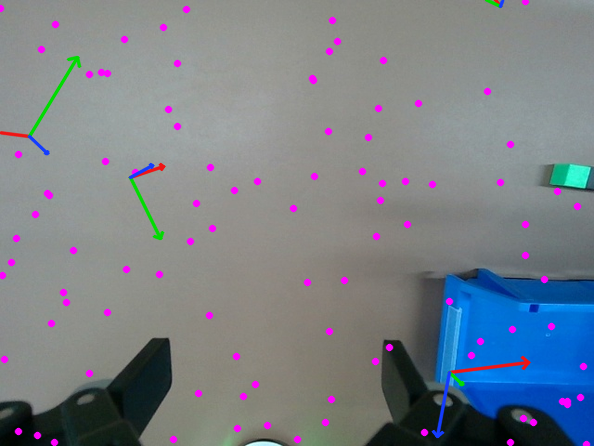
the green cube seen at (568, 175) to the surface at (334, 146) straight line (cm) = 37.8
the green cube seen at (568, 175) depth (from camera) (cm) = 57.1
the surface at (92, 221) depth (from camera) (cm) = 63.6
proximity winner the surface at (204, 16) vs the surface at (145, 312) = surface at (204, 16)
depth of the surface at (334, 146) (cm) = 60.2
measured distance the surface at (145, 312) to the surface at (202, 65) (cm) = 44.8
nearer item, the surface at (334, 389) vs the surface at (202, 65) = surface at (202, 65)
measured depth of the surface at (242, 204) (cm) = 62.4
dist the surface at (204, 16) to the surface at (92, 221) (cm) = 39.8
